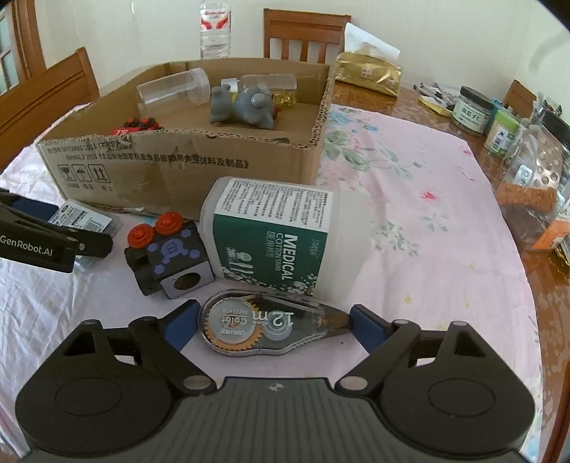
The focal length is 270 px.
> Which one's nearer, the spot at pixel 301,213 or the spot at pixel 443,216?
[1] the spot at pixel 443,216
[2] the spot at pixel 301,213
2
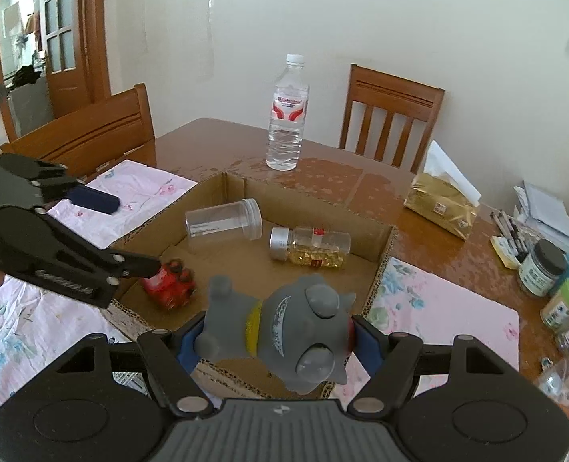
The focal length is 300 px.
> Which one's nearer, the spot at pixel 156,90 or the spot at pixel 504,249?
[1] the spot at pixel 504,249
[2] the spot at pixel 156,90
1
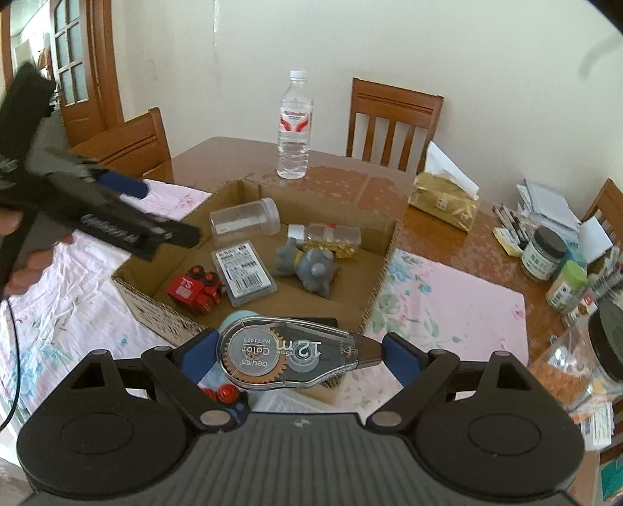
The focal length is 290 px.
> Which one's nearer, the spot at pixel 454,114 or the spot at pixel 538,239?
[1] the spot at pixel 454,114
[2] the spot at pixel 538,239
2
